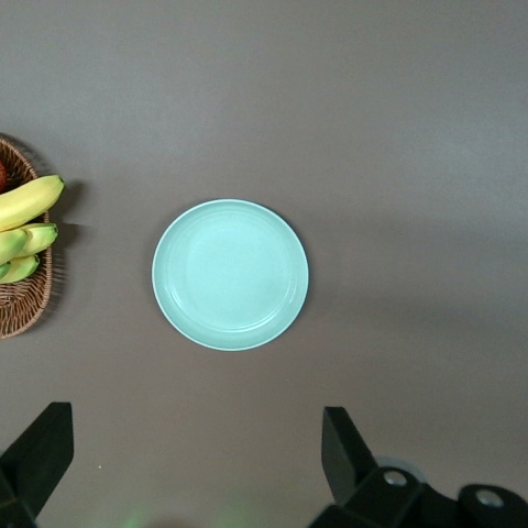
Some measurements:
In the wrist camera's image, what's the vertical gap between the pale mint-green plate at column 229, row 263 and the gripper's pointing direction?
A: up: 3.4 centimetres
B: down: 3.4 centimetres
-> A
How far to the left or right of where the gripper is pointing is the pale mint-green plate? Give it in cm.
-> Right: 1.6 centimetres.
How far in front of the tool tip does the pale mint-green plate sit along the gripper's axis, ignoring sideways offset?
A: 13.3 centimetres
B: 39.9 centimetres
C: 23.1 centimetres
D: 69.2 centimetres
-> B
